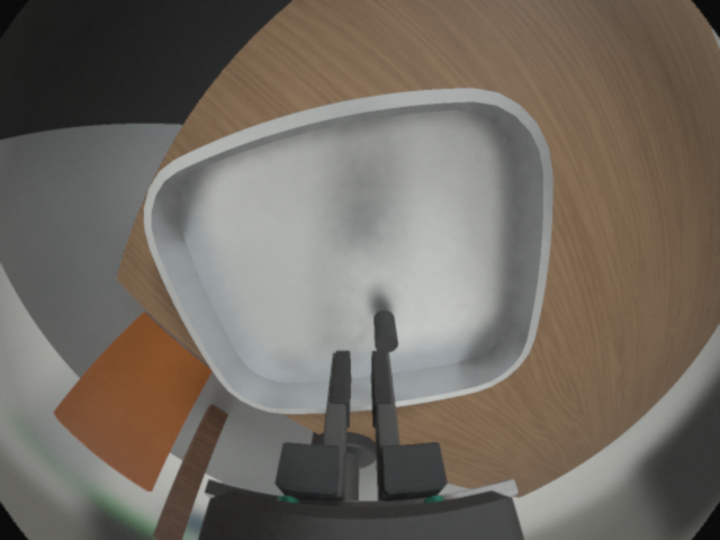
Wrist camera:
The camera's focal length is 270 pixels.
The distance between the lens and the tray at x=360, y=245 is 18 centimeters.
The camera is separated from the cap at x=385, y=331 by 18 centimeters.
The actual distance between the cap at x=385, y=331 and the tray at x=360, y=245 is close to 6 centimeters.
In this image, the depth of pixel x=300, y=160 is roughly 16 centimeters.
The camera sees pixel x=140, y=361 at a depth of 117 centimeters.
